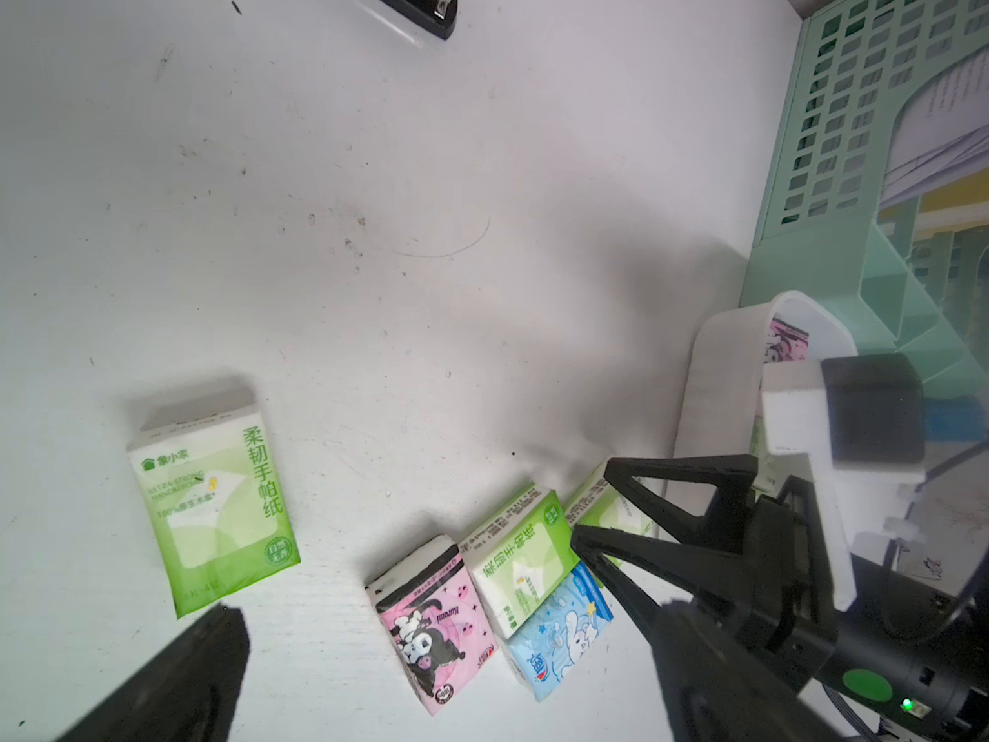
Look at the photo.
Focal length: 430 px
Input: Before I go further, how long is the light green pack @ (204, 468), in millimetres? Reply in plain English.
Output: Around 73 mm, longest side.
